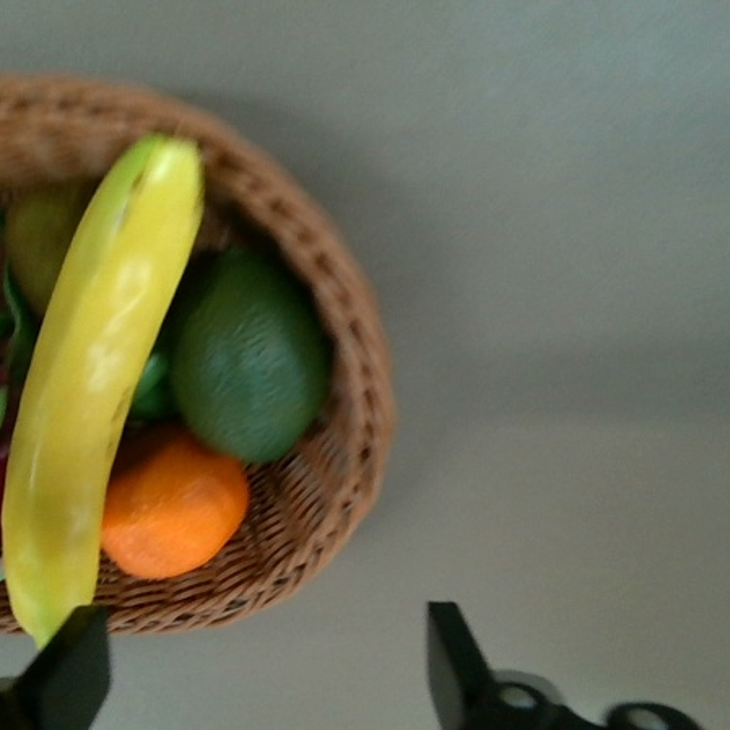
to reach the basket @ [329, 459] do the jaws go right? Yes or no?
yes
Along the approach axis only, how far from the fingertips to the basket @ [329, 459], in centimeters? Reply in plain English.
The basket @ [329, 459] is 11.5 centimetres ahead.
